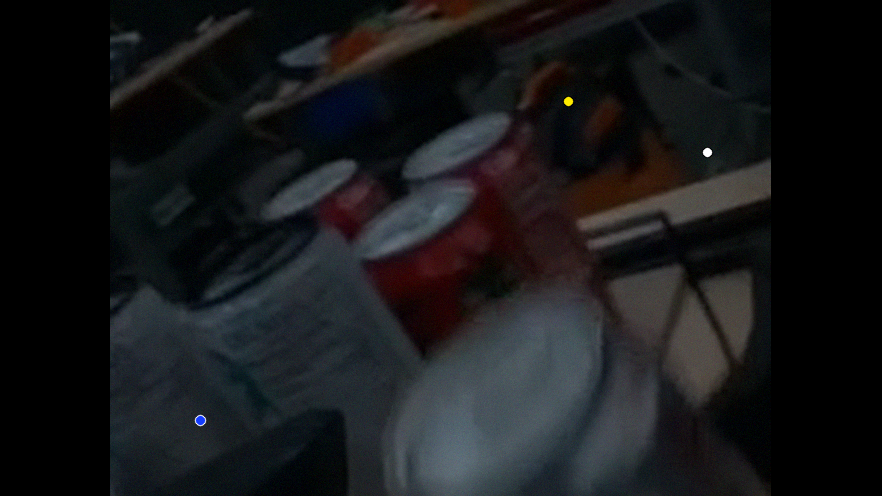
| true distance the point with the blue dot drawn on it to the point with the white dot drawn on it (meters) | 2.67 |
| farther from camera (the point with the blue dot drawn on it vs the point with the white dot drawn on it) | point with the white dot drawn on it |
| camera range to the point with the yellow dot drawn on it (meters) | 2.41 |
